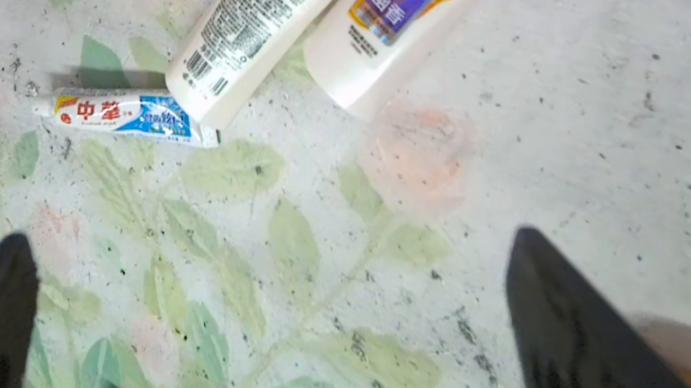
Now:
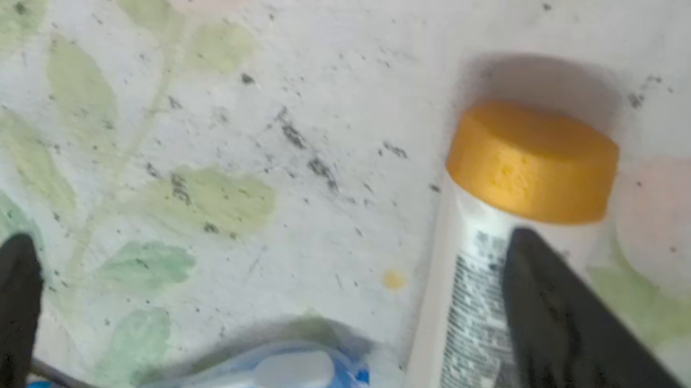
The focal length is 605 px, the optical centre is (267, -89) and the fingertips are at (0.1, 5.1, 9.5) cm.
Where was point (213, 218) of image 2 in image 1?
[381, 378]
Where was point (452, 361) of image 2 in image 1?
out of view
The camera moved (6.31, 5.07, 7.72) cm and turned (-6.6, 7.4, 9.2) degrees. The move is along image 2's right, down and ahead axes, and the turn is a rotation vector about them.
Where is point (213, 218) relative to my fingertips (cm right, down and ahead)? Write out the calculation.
Match in image 1: (381, 378)
Lens distortion: small
Corrected for the turn = (381, 378) rotated by (6.6, -7.4, -9.2) degrees = (357, 252)
Parallax in x = 357 - 213 = 144 px
Pixels from centre = 357 - 267 = 90 px
Depth = (focal length × move right - pixels from centre × move ahead) / parallax = (605 × 6.31 - 90 × 7.72) / 144 = (3817.55 - 694.8) / 144 = 3122.75 / 144 = 21.7 cm
Right of the camera ≈ -1.9 cm
Down from the camera ≈ 10.3 cm
Offset = (right, down, depth) - fingertips = (-1.9, 10.3, 21.7) - (0.1, 5.1, 9.5) = (-2.0, 5.2, 12.2) cm
Would the fingertips close on that exact spot? no
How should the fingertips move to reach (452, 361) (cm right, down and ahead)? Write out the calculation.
Match in image 1: out of view, so can't triangulate
Estimated depth ≈ 18.0 cm
Right of the camera ≈ 5.5 cm
Down from the camera ≈ 12.5 cm
Offset = (right, down, depth) - fingertips = (5.5, 12.5, 18.0) - (0.1, 5.1, 9.5) = (5.4, 7.4, 8.5) cm
Would the fingertips close on that exact spot? no
